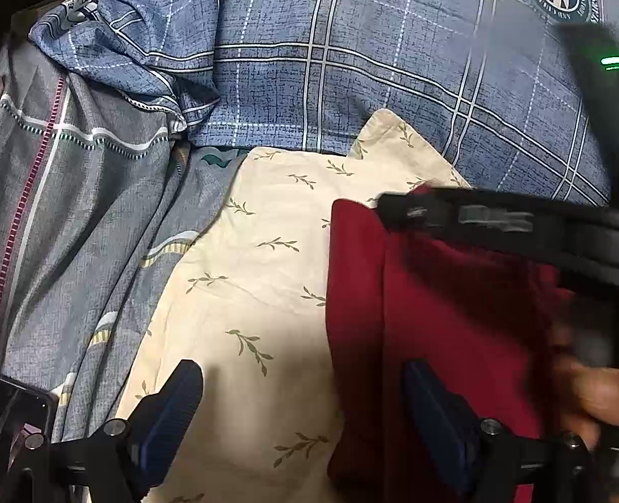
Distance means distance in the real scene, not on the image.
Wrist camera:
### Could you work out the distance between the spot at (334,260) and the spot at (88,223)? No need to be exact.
About 0.17 m.

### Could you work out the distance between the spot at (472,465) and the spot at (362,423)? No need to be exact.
About 0.06 m.

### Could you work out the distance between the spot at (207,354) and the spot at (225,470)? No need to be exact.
About 0.05 m.

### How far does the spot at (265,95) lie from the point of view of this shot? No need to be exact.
About 0.28 m.

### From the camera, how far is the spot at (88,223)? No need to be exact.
About 0.18 m.

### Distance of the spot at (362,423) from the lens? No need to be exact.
About 0.11 m.

